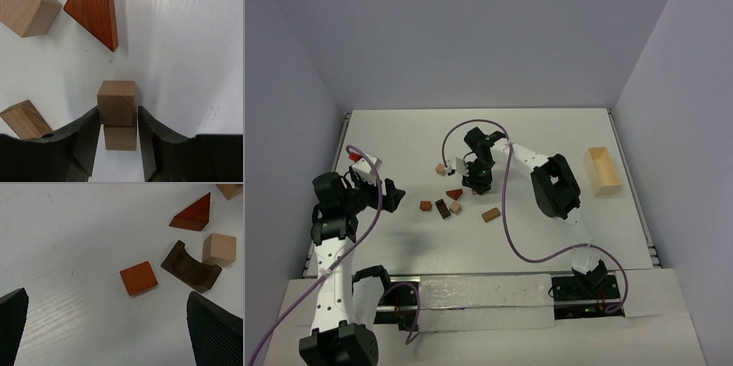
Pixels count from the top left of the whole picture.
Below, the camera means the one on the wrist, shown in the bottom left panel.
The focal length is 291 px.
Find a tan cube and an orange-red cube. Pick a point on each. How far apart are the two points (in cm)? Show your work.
Tan cube: at (218, 247), depth ≈ 33.3 cm
Orange-red cube: at (138, 278), depth ≈ 32.8 cm
Offset in the image plane ≈ 9.9 cm
Depth offset = 33.3 − 32.8 = 0.5 cm
Distance = √(offset in the image plane² + depth offset²) = √(9.9² + 0.5²) = 9.9 cm
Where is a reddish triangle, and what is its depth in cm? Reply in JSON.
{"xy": [193, 214], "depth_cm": 34.3}
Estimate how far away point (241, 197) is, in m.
0.39
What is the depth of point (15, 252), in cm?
34.3
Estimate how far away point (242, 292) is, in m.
0.35
